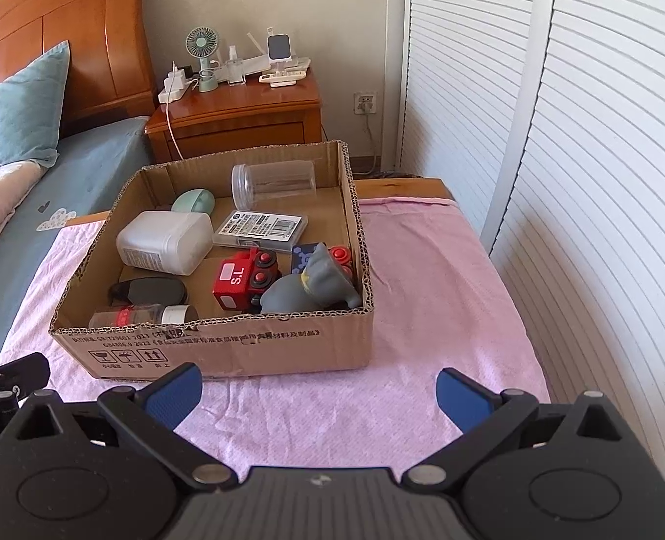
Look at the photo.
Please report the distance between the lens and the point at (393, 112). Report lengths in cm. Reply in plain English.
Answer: In camera coordinates, the point at (393, 112) has a depth of 129.2 centimeters.
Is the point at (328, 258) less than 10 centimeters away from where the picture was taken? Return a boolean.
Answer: False
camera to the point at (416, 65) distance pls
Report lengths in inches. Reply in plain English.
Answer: In this image, the depth of the point at (416, 65) is roughly 40.9 inches.
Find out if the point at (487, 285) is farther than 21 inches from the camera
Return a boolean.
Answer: False
